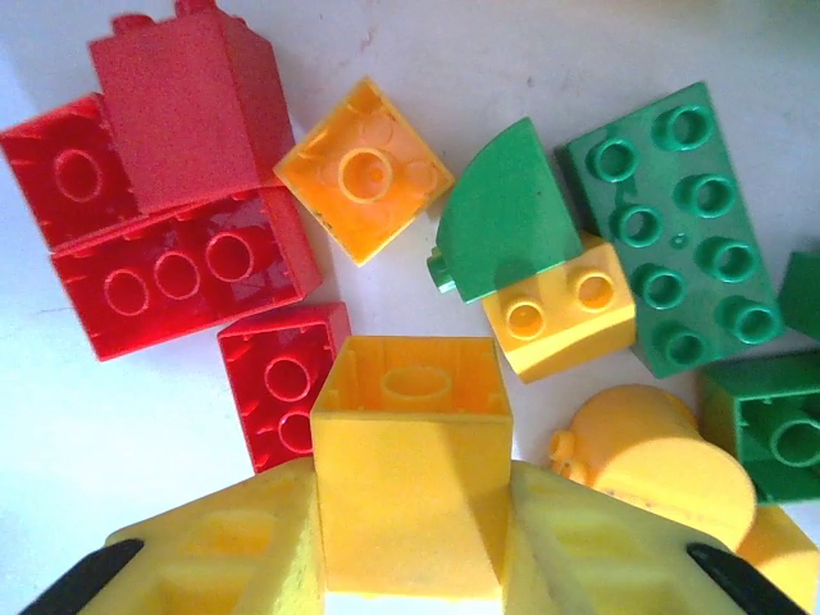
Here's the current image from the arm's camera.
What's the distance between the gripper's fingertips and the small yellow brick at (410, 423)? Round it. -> Around 1 in
